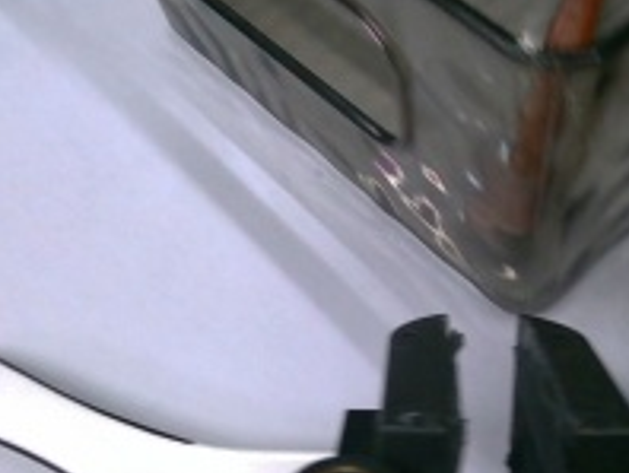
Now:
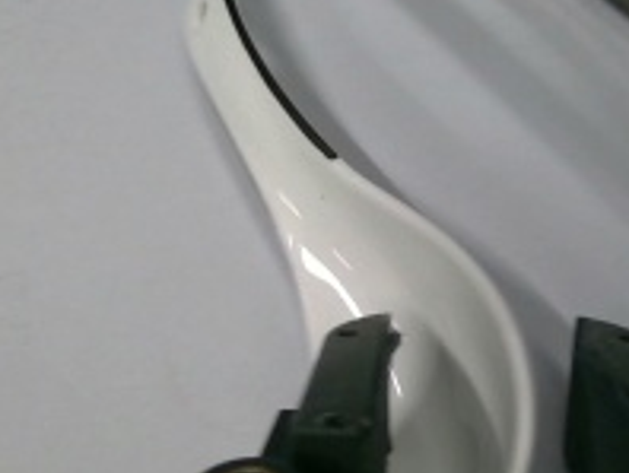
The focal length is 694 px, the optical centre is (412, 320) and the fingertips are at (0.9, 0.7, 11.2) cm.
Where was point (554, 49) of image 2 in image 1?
[393, 292]
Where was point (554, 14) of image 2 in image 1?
[388, 257]
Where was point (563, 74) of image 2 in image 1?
[399, 313]
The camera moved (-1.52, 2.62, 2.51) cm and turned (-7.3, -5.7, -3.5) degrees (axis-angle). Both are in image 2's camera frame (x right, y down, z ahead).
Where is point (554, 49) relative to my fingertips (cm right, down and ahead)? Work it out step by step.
In image 1: (393, 292)
Lens distortion: small
Without the rotation = (393, 292) rotated by (7.3, 5.7, 3.5) degrees = (467, 203)
Shift in y = 203 − 49 = 154 px
Pixels from centre = 203 − 320 = -117 px
Depth = (focal length × move down − pixels from centre × move ahead) / shift = (694 × 2.62 − (-117) × 2.51) / 154 = (1818.28 − (-293.67)) / 154 = 2111.95 / 154 = 13.7 cm
Right of the camera = (x − centre x) × depth / focal length = (554 − 412) × 13.7 / 694 = 2.8 cm
Down from the camera = (y − centre y) × depth / focal length = (49 − 320) × 13.7 / 694 = -5.3 cm
Offset = (right, down, depth) − fingertips = (2.8, -5.3, 13.7) − (0.9, 0.7, 11.2) = (1.9, -6.0, 2.5) cm
Would closing now pinch that exact spot? no
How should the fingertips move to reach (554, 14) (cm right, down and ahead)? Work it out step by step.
In image 1: (388, 257)
Lens distortion: small
Without the rotation = (388, 257) rotated by (7.3, 5.7, 3.5) degrees = (464, 167)
Shift in y = 167 − 14 = 153 px
Pixels from centre = 167 − 320 = -153 px
Depth = (focal length × move down − pixels from centre × move ahead) / shift = (694 × 2.62 − (-153) × 2.51) / 153 = (1818.28 − (-384.03)) / 153 = 2202.31 / 153 = 14.4 cm
Right of the camera = (x − centre x) × depth / focal length = (554 − 412) × 14.4 / 694 = 2.9 cm
Down from the camera = (y − centre y) × depth / focal length = (14 − 320) × 14.4 / 694 = -6.3 cm
Offset = (right, down, depth) − fingertips = (2.9, -6.3, 14.4) − (0.9, 0.7, 11.2) = (2.0, -7.0, 3.2) cm
Would closing now pinch that exact spot? no
